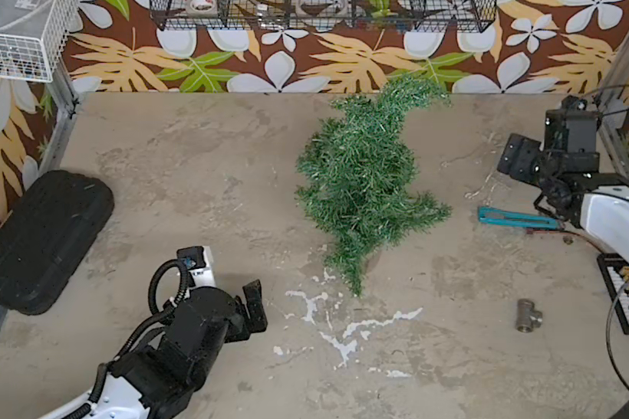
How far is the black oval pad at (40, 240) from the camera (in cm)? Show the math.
Real span ≈ 16.4 cm
Edges: (2, 215), (79, 265)
Span in pixels = √((79 − 2)² + (265 − 215)²) = 92 px
Focal length ≈ 560 px
Distance from the camera = focal length × real span / span in pixels = 560 × 16.4 / 92 = 99.8 cm
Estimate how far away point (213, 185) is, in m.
1.094
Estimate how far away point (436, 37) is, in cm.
115.3
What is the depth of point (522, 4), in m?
1.087
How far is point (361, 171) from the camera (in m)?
0.699
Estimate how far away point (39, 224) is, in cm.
96.2
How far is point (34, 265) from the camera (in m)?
0.910
